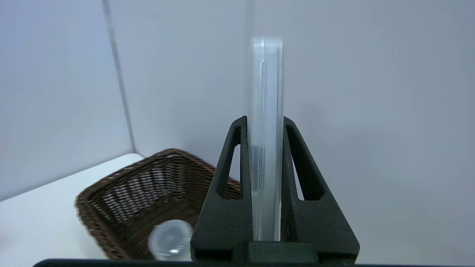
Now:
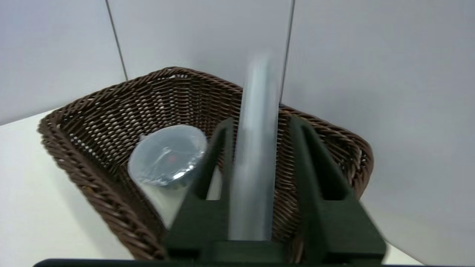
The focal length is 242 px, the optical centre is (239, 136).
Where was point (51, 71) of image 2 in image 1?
[78, 144]
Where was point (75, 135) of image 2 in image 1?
[98, 206]
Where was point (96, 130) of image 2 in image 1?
[112, 200]
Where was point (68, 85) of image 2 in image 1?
[89, 154]
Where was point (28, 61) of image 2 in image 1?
[62, 139]
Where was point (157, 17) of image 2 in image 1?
[161, 109]
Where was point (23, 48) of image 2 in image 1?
[61, 130]
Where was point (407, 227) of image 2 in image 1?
out of view
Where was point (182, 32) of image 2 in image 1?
[178, 122]
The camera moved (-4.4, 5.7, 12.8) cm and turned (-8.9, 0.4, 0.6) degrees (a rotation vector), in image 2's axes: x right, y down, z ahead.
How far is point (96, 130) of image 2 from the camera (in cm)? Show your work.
Match in image 1: (112, 200)
Lens distortion: small
Corrected for the turn = (112, 200) rotated by (8.9, -0.4, -0.6) degrees = (114, 163)
Shift in y = 163 - 130 = 33 px
Pixels from centre = 163 - 136 = 27 px
Depth = (focal length * move down - pixels from centre * move ahead) / shift = (242 * 5.7 - 27 * 12.8) / 33 = (1379.4 - 345.6) / 33 = 1033.8 / 33 = 31.3 cm
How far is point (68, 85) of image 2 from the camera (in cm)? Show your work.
Match in image 1: (89, 154)
Lens distortion: small
Corrected for the turn = (89, 154) rotated by (8.9, -0.4, -0.6) degrees = (87, 118)
Shift in y = 118 - 85 = 33 px
Pixels from centre = 118 - 136 = -18 px
Depth = (focal length * move down - pixels from centre * move ahead) / shift = (242 * 5.7 - (-18) * 12.8) / 33 = (1379.4 - (-230.4)) / 33 = 1609.8 / 33 = 48.8 cm
